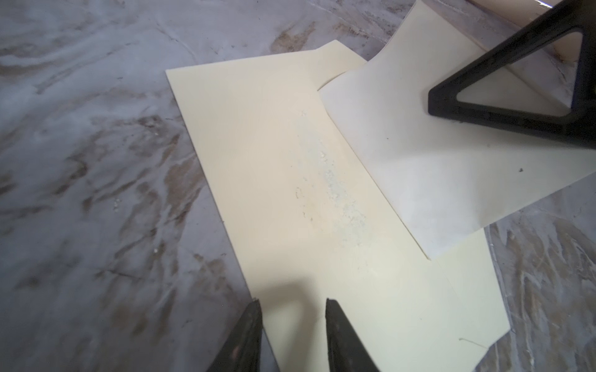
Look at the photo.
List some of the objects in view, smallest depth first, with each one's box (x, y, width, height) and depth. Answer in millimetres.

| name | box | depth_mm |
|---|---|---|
| cream paper sheet | [167, 42, 342, 330] | 117 |
| cream paper sheet | [320, 1, 276, 258] | 132 |

